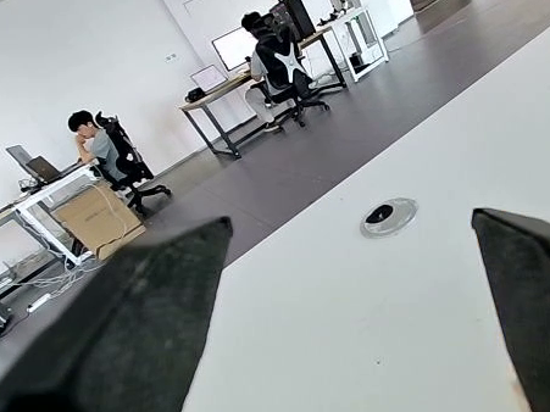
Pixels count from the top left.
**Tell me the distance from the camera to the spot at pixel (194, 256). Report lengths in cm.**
8.4 centimetres

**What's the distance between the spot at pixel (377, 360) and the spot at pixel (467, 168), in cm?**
20.7 centimetres

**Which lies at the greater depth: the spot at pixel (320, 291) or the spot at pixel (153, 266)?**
the spot at pixel (320, 291)

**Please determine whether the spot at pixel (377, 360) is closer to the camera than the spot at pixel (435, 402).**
nope

